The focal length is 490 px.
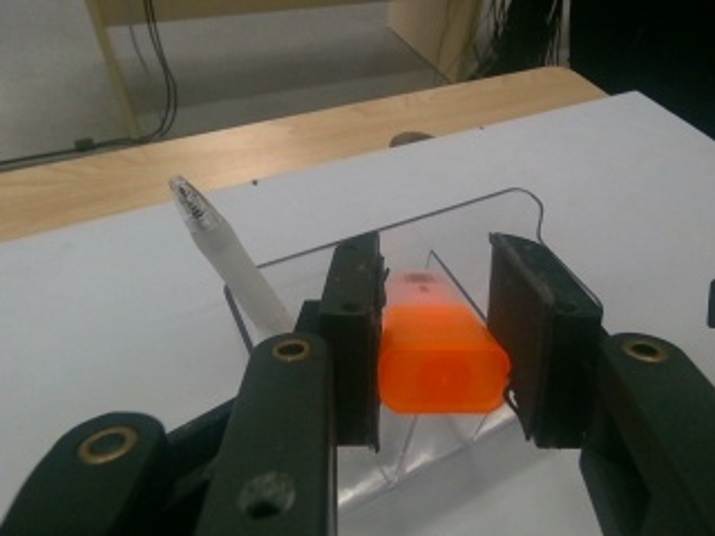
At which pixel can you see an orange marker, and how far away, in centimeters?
(439,353), 8.0 centimeters

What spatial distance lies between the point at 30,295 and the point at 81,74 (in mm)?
1880

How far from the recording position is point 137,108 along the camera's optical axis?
5.419 feet

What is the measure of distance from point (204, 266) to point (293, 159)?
0.485 ft

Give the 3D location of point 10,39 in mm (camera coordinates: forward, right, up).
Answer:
(1974, -1358, 898)

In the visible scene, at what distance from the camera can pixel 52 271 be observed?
29.1 cm

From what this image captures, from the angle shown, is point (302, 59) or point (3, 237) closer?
point (3, 237)

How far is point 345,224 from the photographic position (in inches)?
12.93

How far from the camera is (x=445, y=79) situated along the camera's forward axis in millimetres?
1823

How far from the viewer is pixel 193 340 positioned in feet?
0.864

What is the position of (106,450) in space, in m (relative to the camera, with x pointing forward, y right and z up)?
(0.057, -0.029, -0.021)

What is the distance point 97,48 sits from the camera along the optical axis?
1.956 m

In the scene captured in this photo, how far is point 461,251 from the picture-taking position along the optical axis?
0.686 feet

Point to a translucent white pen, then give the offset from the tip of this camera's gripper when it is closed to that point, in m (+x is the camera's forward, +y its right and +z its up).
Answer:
(231, 262), offset (0.039, -0.055, 0.004)

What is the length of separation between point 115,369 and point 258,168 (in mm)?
201

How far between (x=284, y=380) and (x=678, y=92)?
126.3cm

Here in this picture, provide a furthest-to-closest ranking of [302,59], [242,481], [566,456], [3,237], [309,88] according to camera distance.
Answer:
[302,59], [309,88], [3,237], [566,456], [242,481]

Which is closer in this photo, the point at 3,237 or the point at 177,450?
the point at 177,450

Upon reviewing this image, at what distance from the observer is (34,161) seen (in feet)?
4.815
